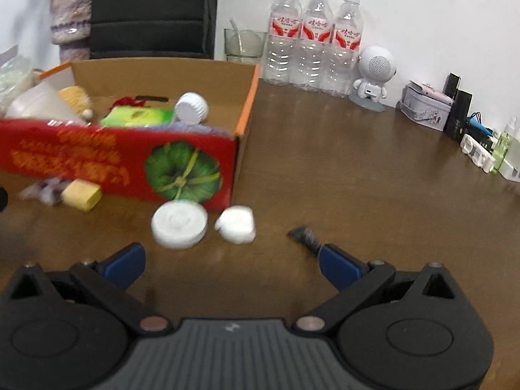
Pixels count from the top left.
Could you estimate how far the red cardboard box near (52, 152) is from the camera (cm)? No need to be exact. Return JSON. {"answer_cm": 20}
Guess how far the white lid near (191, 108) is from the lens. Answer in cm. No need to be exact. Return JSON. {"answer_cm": 31}
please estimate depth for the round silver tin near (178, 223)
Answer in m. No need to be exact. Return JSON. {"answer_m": 0.19}
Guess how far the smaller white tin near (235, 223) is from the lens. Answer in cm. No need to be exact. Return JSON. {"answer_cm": 20}
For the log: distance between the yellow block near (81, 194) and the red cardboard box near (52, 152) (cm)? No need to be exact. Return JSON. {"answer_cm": 5}
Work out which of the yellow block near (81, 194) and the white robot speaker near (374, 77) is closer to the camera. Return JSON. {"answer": "yellow block"}
